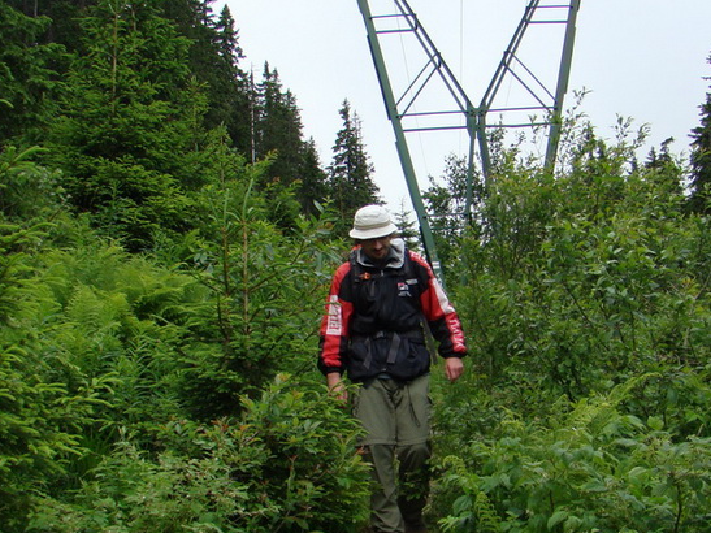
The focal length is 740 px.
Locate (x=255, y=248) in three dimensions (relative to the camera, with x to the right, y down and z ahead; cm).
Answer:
(-67, -11, 514)

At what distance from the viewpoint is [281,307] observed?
5.34 m

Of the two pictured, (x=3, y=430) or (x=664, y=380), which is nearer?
(x=3, y=430)

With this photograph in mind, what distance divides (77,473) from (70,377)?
774 mm

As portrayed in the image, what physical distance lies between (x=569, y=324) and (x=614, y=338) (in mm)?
352

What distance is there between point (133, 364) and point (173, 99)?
1371cm

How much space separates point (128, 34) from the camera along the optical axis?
16.1 meters

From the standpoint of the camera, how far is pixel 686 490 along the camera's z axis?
2521 millimetres

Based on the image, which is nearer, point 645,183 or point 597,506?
point 597,506

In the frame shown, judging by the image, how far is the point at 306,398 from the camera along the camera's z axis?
17.1 ft

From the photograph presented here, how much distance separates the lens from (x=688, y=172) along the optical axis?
7106 millimetres

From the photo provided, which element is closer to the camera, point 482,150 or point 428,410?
point 428,410

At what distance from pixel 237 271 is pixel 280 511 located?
1633 millimetres

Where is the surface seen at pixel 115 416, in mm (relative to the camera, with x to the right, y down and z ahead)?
(-1716, 1085, 5397)

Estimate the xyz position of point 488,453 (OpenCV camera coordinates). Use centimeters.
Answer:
(61, 86, 333)

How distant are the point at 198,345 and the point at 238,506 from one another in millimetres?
1759

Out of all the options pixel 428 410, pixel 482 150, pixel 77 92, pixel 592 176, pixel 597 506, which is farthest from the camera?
pixel 77 92

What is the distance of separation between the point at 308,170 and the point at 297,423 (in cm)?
4744

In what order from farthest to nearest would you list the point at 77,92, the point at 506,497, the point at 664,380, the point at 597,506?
the point at 77,92 → the point at 664,380 → the point at 506,497 → the point at 597,506

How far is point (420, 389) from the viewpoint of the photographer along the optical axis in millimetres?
5599

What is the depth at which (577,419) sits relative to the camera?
10.8 feet

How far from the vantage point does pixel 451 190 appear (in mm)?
11634

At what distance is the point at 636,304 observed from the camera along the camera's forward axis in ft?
15.3
